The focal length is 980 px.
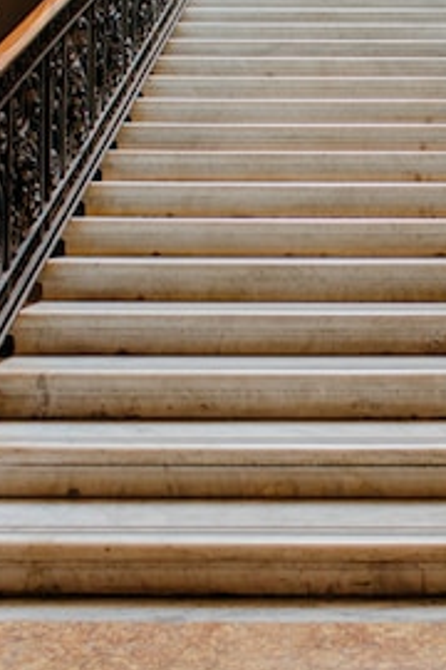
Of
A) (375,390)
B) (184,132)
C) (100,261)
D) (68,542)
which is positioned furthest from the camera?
(184,132)

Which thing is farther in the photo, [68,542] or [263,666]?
[68,542]

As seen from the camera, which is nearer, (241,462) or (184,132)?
(241,462)

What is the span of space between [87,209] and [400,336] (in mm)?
1300

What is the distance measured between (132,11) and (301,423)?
96.9 inches

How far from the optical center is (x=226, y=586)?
2.06 m

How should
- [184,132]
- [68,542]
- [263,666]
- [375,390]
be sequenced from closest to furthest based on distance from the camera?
[263,666]
[68,542]
[375,390]
[184,132]

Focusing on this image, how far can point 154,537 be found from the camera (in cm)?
209

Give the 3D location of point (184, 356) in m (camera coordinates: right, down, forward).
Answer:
(-0.11, 0.05, 2.88)

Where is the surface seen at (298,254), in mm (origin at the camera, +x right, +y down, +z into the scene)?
(252, -269, 3274)

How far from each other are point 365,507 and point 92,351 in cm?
101

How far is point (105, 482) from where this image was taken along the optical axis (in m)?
2.34

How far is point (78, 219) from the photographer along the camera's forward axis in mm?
3380

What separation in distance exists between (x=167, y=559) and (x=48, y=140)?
1648 mm

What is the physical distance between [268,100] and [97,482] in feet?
7.30

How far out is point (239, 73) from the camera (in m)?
4.46

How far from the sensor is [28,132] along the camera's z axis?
9.94ft

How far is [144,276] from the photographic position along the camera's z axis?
3.12 m

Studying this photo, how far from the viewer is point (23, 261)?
302 centimetres

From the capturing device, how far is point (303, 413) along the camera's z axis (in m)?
2.58

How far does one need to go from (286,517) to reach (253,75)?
274 centimetres

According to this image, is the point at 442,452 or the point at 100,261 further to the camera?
the point at 100,261

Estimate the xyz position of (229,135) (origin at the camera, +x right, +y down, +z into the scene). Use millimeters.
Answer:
(22, -797, 3889)
